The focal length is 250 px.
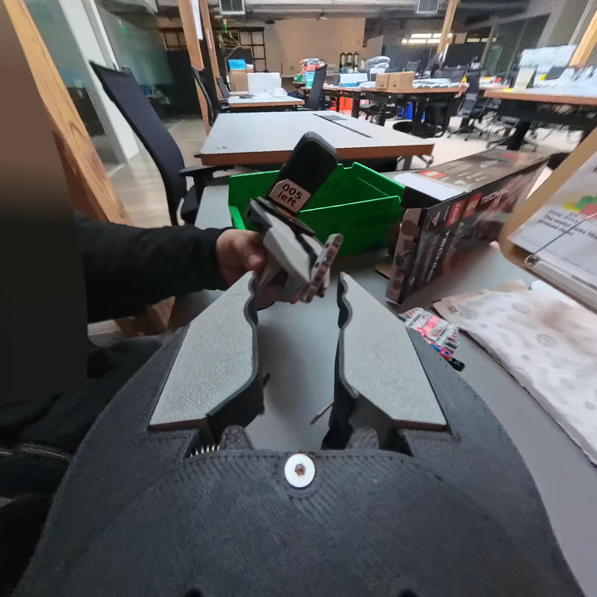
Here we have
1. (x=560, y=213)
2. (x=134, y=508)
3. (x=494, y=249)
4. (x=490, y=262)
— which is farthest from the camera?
(x=494, y=249)

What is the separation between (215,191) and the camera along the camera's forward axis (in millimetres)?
730

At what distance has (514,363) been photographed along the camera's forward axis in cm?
27.5

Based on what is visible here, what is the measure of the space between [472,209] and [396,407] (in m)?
0.381

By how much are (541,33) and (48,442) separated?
27.318ft

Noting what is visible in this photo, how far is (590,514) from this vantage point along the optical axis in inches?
7.46

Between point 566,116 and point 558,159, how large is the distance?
0.247 metres

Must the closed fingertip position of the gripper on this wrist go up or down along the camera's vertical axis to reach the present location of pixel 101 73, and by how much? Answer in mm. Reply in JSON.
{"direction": "up", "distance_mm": 783}

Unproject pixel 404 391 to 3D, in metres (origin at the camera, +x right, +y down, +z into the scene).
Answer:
(0.030, 0.026, 0.070)

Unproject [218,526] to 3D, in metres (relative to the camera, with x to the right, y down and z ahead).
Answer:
(-0.014, 0.039, 0.042)

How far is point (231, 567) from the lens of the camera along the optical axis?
38 mm

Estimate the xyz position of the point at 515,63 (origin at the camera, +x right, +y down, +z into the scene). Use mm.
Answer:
(3836, -4155, 4436)

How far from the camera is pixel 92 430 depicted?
6.0 cm

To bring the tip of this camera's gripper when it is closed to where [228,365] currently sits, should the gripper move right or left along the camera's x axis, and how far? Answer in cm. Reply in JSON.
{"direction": "left", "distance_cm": 2.1}

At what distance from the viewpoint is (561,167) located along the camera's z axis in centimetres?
31.5

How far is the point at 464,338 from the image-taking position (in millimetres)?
317

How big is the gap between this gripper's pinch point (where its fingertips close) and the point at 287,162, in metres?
0.174

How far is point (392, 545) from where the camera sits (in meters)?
0.041

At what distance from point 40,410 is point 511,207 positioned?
70.3 cm

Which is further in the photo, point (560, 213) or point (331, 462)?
point (560, 213)

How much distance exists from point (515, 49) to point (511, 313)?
7785 mm

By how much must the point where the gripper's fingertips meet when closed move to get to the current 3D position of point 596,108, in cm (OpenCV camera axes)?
(160.6, -100.8, 119.6)

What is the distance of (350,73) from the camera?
4055 millimetres

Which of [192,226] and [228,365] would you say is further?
[192,226]

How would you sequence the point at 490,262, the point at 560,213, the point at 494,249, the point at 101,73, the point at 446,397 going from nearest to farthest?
the point at 446,397 < the point at 560,213 < the point at 490,262 < the point at 494,249 < the point at 101,73

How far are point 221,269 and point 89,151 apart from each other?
0.879 metres

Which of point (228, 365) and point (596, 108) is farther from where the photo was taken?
point (596, 108)
